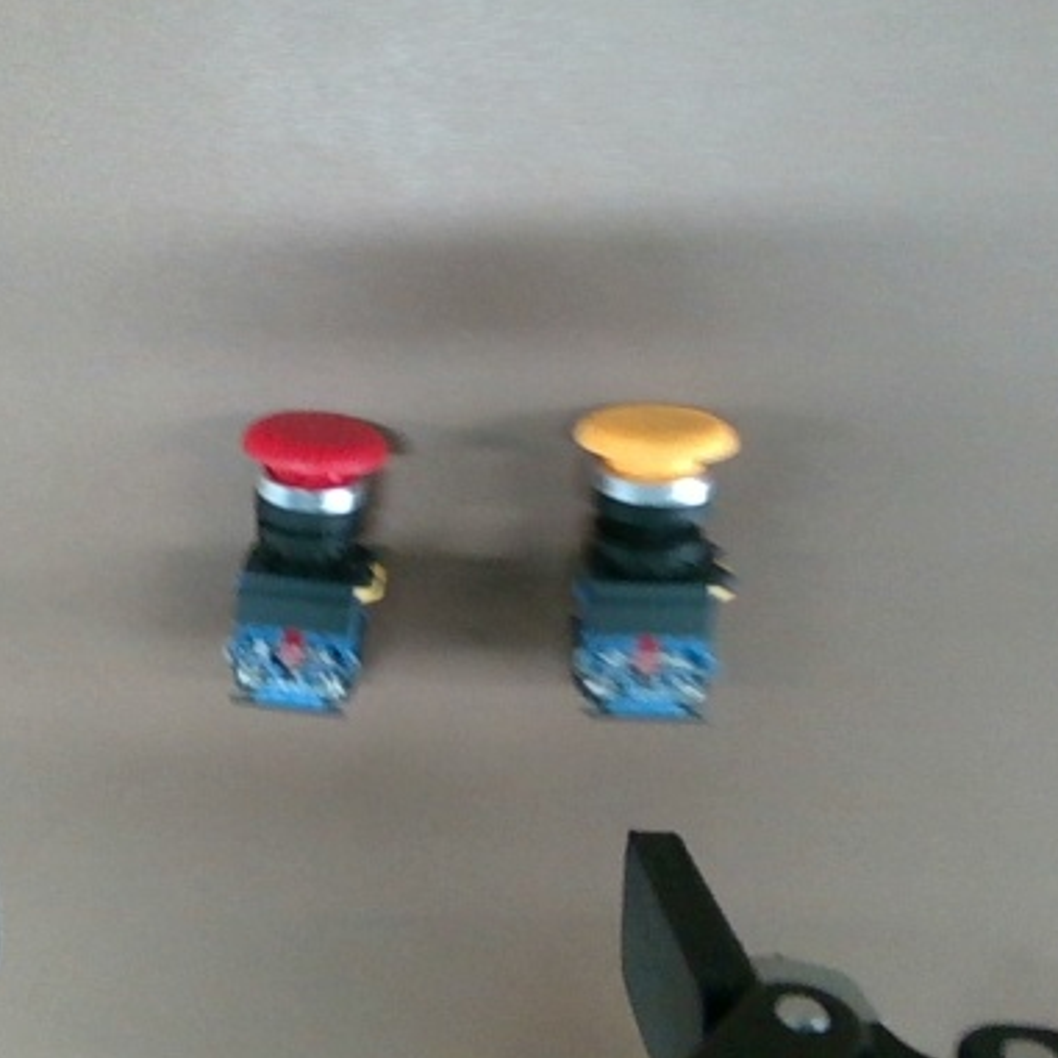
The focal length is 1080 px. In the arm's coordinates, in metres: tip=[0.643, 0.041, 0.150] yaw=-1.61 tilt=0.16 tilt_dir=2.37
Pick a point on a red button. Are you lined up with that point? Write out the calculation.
Red button: pixel (317, 548)
Going straight down, the gripper lands at: (403, 551)
Offset right in the picture ≈ -0.020 m
Offset up in the picture ≈ 0.009 m
Picture right, in the arm's axes = (cos(yaw), sin(yaw)) = (cos(-1.61), sin(-1.61)) = (-0.039, -0.999)
Picture up, in the arm's axes = (-sin(yaw), cos(yaw)) = (0.999, -0.039)
Move = offset right × picture right + offset up × picture up = -0.020 × (-0.039, -0.999) + 0.009 × (0.999, -0.039) = (0.010, 0.020) m
New position = tip + move = (0.643, 0.041) + (0.010, 0.020) = (0.653, 0.061) m
Distance to move = √(0.010² + 0.020²) = 0.022 m
Lined up (within 0.02 m)? 0.022 ≥ 0.02, so no
